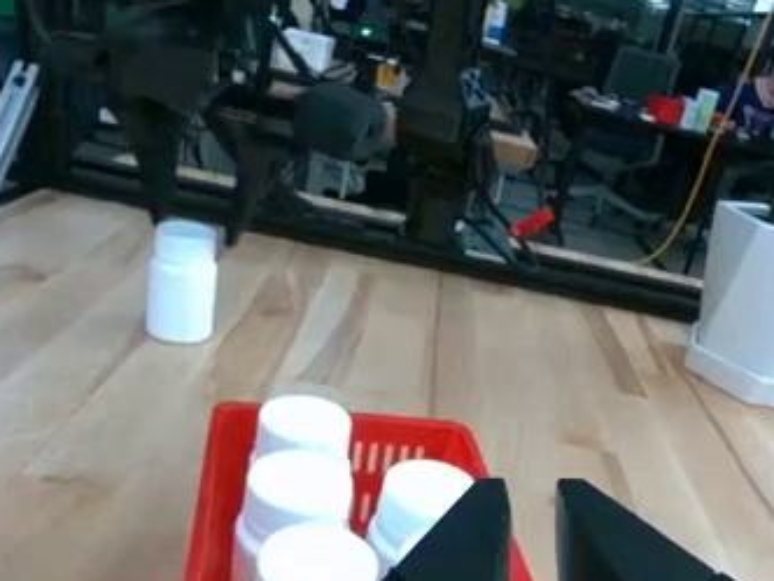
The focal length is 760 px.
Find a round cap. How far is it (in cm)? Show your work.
Position in the image: (301, 421)
Opposite edges: (260, 424), (351, 426)
Apparent size = sqrt((351 - 260)^2 + (426 - 424)^2) = 91 px
Physical size: about 3.5 cm
Depth = focal length * physical size / apparent size = 760 * 3.5 / 91 = 29.2 cm
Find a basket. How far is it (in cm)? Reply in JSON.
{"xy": [390, 439], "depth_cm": 35.1}
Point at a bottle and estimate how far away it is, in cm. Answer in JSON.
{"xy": [318, 561], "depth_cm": 22.8}
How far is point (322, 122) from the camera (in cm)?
41.9
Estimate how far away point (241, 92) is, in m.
0.423
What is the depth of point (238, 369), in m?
0.481
